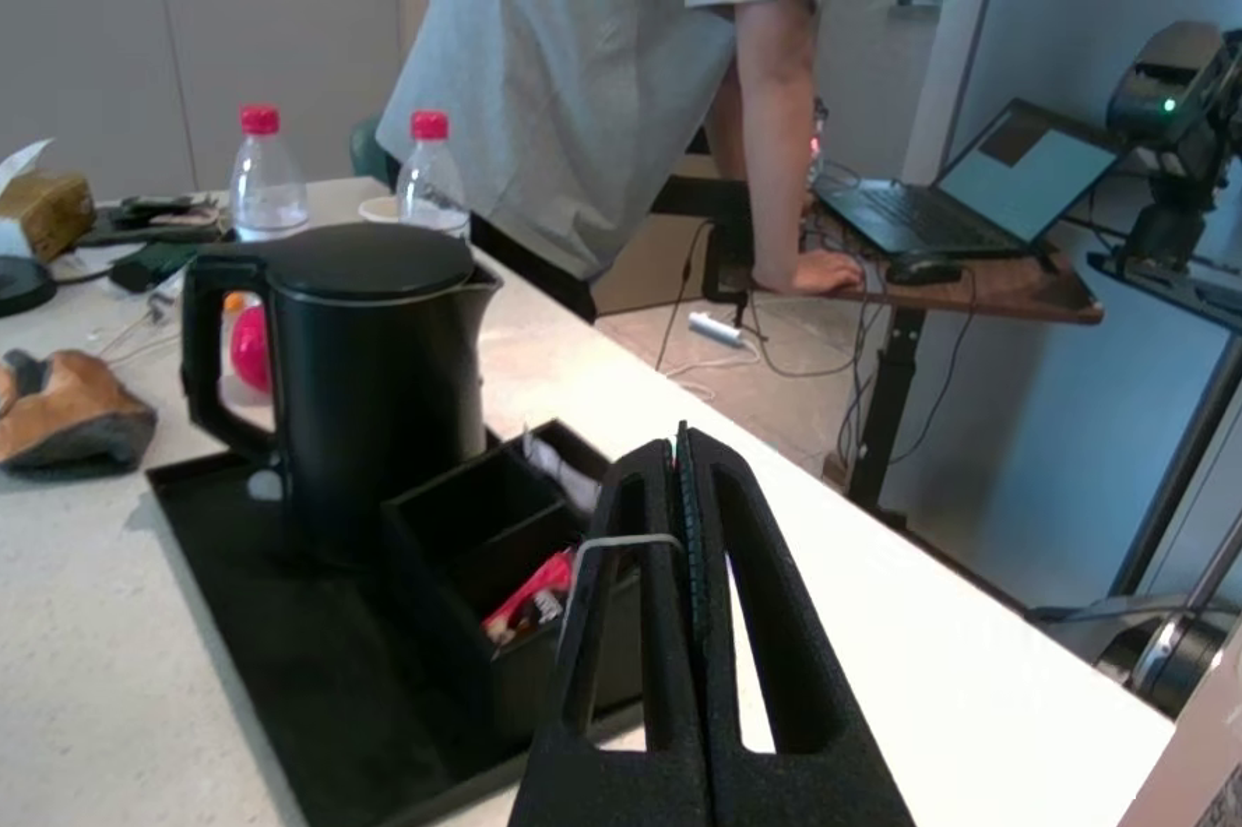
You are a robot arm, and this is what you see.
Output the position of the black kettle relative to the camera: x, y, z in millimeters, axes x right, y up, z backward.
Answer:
(-130, 116, -490)
